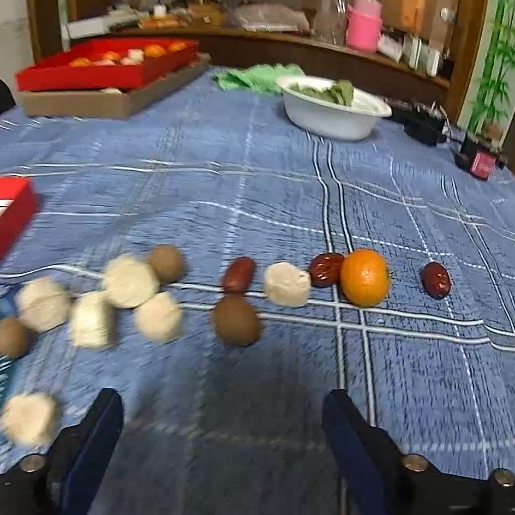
From the image, the width of the dark brown round fruit @ (234,316) is estimated at 2.5 cm.
Between the red tray @ (52,75) and the dark brown round fruit @ (234,316), the lens is nearest to the dark brown round fruit.
The camera is separated from the small brown round fruit @ (13,340) by 14.8 cm.
